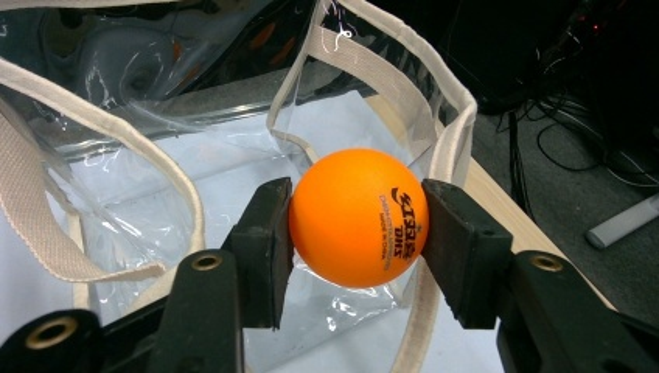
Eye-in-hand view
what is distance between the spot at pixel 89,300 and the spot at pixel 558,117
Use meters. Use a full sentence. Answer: The spot at pixel 89,300 and the spot at pixel 558,117 sit about 1.814 m from each other.
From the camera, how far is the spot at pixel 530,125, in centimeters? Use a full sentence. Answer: In camera coordinates, the spot at pixel 530,125 has a depth of 147.9 cm.
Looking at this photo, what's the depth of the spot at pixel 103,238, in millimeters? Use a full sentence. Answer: The camera is separated from the spot at pixel 103,238 by 304 mm.
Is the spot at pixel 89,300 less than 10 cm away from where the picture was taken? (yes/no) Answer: No
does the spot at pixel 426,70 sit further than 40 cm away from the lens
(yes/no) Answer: No
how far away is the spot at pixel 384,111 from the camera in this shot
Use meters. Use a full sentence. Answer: The spot at pixel 384,111 lies at roughly 0.458 m from the camera.
